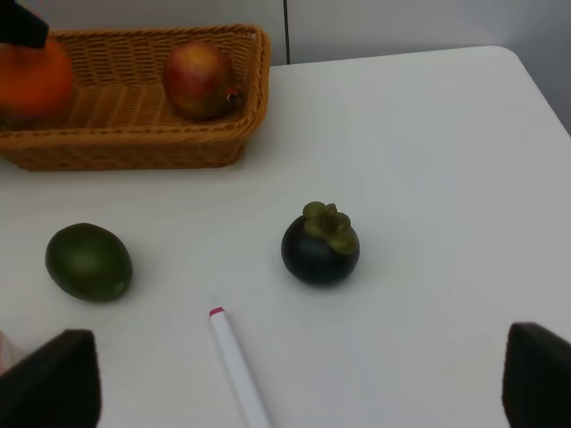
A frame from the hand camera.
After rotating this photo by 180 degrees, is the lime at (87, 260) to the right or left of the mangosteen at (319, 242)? right
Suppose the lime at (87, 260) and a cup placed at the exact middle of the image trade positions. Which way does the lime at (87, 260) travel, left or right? right
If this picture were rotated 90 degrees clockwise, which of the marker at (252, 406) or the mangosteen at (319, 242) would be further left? the marker
